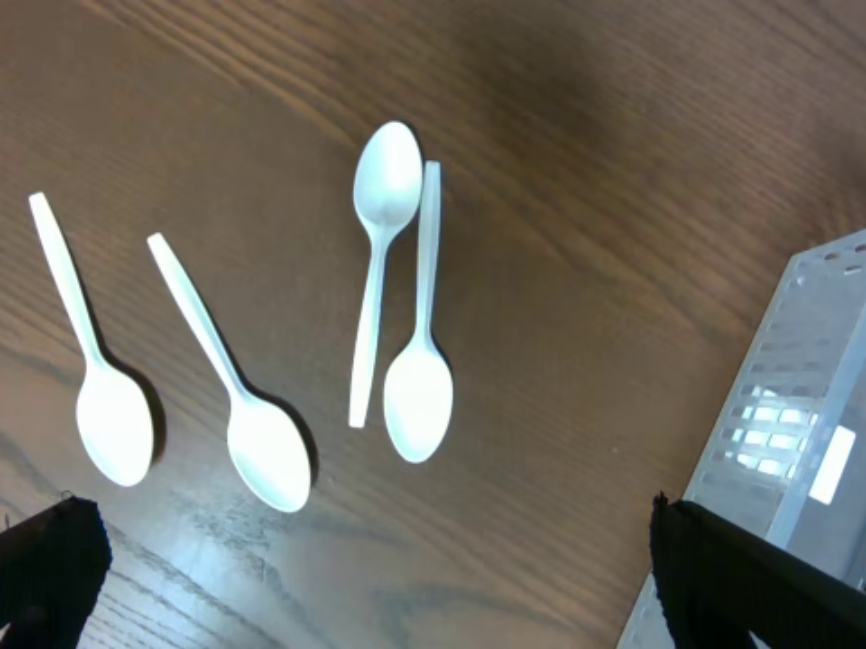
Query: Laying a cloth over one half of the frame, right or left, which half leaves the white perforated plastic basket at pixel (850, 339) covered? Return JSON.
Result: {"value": "right"}
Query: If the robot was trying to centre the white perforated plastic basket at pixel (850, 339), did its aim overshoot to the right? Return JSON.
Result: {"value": "no"}
